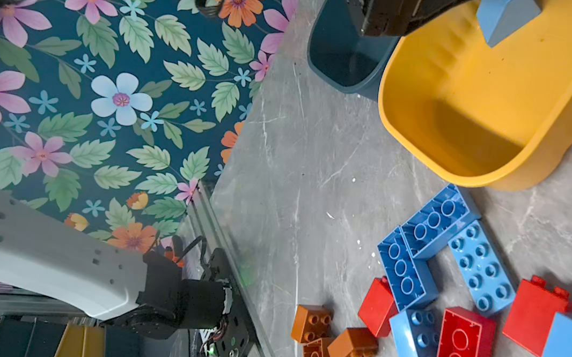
Query: Figure out whether the spot at pixel (499, 70) or the spot at pixel (205, 223) is nearer the camera. Reply in plain English.
Result: Of the spot at pixel (499, 70) and the spot at pixel (205, 223), the one nearer the lens is the spot at pixel (499, 70).
Query: Figure out whether the spot at pixel (516, 87) or the spot at pixel (42, 156) is nearer the camera. Reply in plain English.
Result: Of the spot at pixel (516, 87) and the spot at pixel (42, 156), the one nearer the lens is the spot at pixel (516, 87).
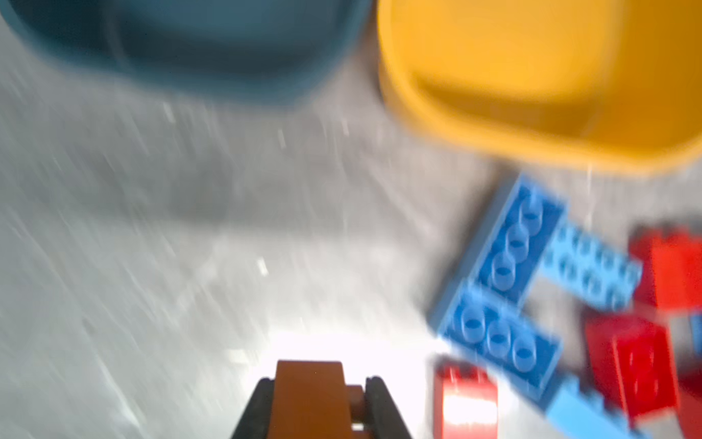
Query: Figure out whether the spot at pixel (330, 106) or the spot at pixel (337, 369) is nearer the camera. Reply in plain English.
Result: Of the spot at pixel (330, 106) and the spot at pixel (337, 369), the one nearer the lens is the spot at pixel (337, 369).
